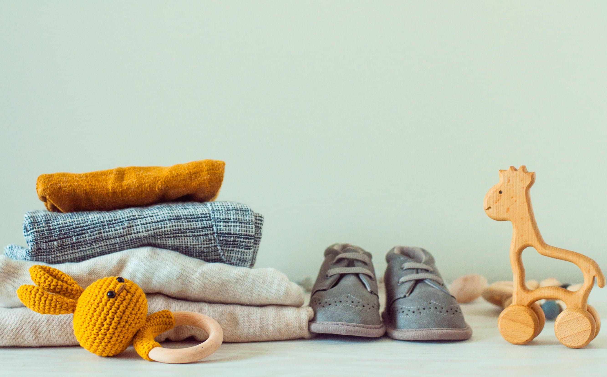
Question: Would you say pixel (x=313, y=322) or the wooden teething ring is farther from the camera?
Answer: pixel (x=313, y=322)

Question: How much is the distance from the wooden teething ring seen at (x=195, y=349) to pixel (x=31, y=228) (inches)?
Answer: 6.5 in

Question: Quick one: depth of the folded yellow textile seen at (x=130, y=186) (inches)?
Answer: 21.9 in

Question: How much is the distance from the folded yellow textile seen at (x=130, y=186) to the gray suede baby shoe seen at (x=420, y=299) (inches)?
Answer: 10.3 in

